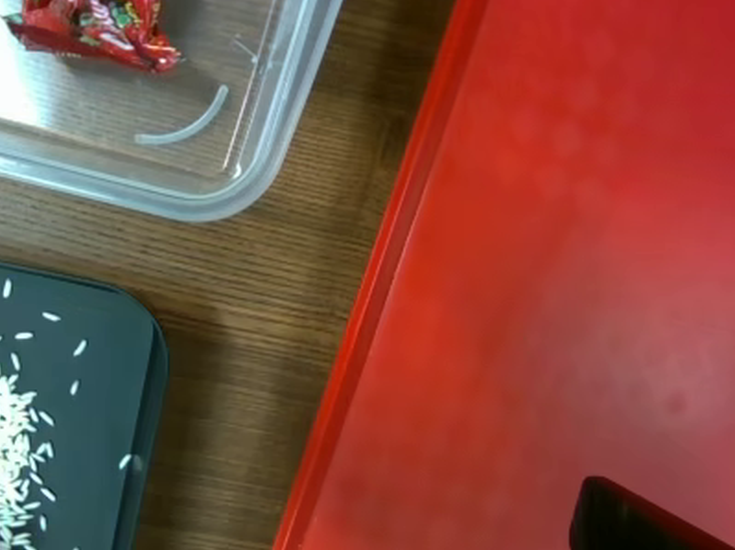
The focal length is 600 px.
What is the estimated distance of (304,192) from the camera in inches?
9.07

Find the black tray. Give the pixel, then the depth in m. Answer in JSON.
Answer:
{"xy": [113, 333], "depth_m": 0.217}

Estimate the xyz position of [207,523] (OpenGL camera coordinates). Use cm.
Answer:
(-6.7, -10.3, -23.7)

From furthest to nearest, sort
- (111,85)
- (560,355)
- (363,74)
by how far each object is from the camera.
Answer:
1. (560,355)
2. (363,74)
3. (111,85)

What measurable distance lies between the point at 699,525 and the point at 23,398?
0.29m

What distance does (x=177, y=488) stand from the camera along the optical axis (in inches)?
9.17

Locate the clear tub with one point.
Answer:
[249,168]

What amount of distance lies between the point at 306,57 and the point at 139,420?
152mm

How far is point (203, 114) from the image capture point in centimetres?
21.7

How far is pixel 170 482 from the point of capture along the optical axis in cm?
23.2

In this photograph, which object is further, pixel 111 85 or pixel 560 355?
pixel 560 355

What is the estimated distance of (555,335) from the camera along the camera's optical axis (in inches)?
10.07

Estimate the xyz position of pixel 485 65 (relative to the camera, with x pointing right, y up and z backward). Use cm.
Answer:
(4.3, 7.9, -23.6)

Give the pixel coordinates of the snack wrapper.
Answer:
(96,10)

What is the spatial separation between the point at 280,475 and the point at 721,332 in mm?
195

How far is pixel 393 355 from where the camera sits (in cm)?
24.2

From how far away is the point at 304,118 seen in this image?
227 mm

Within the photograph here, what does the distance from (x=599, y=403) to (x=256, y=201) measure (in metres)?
0.17

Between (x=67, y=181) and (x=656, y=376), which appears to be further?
(x=656, y=376)

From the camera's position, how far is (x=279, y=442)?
0.787 feet
